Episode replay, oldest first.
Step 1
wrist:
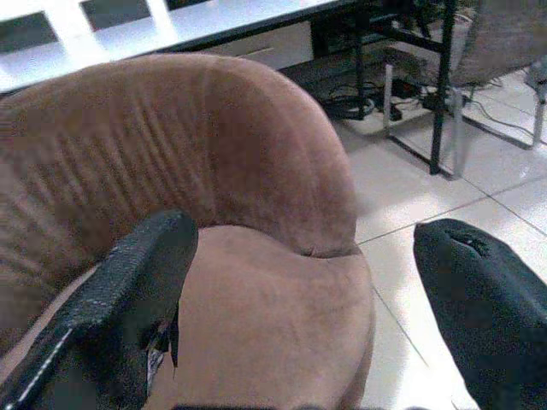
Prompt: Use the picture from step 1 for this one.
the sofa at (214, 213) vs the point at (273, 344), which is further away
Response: sofa at (214, 213)

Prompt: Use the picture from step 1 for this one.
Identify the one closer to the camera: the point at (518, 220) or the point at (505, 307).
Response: point at (505, 307)

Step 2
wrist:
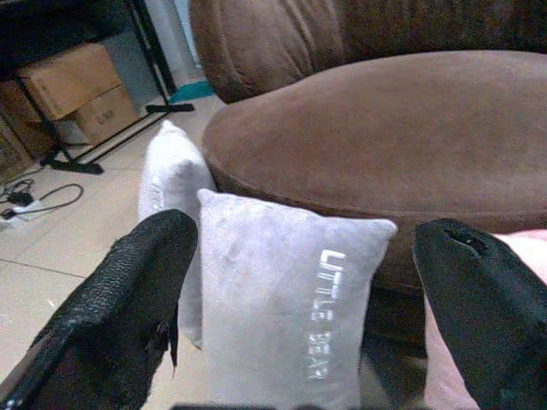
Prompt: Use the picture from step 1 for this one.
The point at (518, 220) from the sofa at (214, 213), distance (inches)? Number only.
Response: 39.0

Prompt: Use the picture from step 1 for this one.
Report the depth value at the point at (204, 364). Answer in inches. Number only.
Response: 20.9

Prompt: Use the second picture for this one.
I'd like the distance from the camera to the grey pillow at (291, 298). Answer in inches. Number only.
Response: 15.5

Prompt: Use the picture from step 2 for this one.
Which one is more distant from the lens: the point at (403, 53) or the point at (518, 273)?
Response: point at (403, 53)

